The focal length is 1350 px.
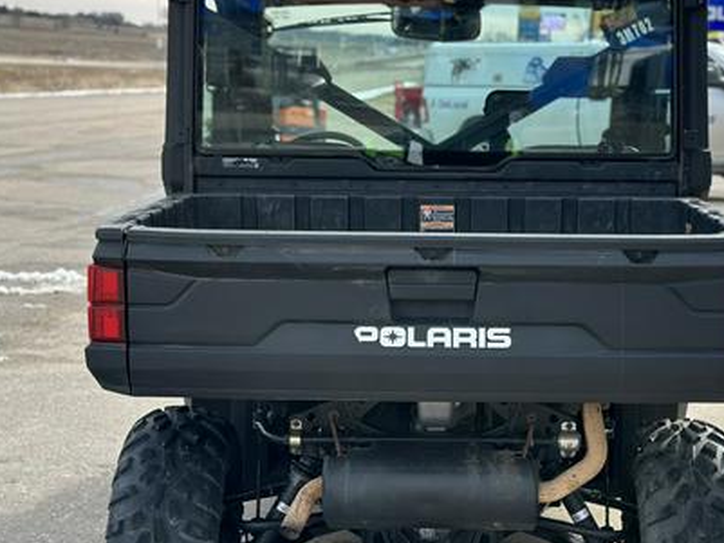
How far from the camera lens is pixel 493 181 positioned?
4.94m

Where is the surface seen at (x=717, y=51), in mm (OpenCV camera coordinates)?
(4575, -2839, 17159)

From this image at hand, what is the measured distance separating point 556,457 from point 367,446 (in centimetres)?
60

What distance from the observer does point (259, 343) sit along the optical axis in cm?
364

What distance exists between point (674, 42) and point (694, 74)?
0.14m

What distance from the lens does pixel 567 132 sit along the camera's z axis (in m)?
4.95

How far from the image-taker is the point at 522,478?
12.7 ft

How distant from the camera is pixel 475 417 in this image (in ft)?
13.9

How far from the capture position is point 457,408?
412 cm

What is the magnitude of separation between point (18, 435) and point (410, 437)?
10.2ft

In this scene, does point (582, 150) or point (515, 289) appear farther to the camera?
point (582, 150)

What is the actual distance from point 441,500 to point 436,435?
35 cm

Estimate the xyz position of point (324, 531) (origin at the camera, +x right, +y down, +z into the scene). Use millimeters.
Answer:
(-119, 816, 4257)

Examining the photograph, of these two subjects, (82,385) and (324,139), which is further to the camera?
(82,385)

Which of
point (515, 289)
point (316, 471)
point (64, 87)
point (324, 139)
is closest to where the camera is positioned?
point (515, 289)

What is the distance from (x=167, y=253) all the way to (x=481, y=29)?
1789mm

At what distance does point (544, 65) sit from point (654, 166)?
1.83ft

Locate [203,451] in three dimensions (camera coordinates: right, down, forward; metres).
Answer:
(-0.47, 0.54, 4.08)

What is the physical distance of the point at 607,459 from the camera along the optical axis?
4320 millimetres

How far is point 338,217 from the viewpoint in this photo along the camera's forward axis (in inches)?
196

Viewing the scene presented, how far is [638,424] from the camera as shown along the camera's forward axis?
429 centimetres

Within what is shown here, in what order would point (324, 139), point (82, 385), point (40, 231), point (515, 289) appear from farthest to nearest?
point (40, 231), point (82, 385), point (324, 139), point (515, 289)

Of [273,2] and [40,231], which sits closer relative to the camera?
[273,2]
